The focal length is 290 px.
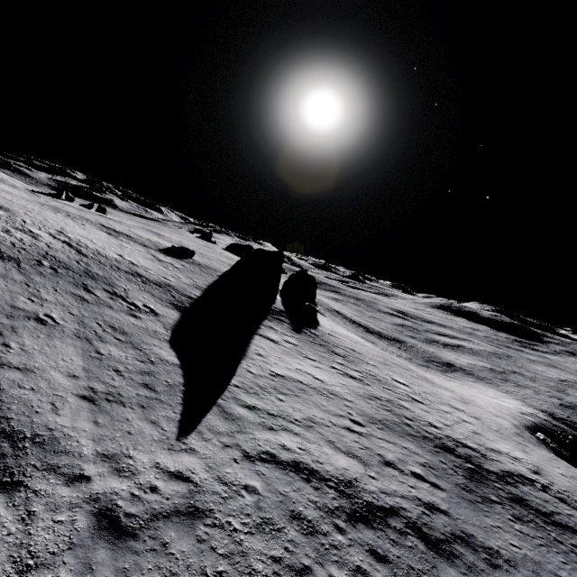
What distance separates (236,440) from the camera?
1032cm

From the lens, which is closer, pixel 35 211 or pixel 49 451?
pixel 49 451

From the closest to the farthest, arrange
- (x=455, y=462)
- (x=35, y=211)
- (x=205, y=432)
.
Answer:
1. (x=205, y=432)
2. (x=455, y=462)
3. (x=35, y=211)

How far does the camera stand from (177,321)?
18.4m

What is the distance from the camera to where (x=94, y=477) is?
7.21m

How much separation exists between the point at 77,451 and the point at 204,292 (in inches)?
783

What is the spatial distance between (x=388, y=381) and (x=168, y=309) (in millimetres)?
17282

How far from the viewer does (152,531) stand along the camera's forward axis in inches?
255

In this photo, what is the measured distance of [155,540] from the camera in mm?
6328

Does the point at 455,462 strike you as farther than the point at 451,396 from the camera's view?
No

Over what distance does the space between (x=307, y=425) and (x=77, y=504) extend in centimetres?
853

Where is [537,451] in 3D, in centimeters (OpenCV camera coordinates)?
(1808, 1180, 2092)

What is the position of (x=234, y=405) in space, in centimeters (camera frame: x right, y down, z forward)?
(-227, 495, 1223)

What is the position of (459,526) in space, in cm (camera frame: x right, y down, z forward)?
(603, 839, 1019)

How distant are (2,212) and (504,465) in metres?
37.3

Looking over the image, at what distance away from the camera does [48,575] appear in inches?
203

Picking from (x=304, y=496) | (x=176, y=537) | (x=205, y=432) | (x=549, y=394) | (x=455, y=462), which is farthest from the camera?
(x=549, y=394)

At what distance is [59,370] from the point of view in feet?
32.7

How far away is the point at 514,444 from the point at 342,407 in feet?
47.3

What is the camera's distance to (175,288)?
948 inches

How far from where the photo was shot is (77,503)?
6.48m

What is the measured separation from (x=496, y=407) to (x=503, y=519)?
34526 millimetres

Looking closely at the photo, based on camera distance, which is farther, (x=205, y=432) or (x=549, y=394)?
(x=549, y=394)
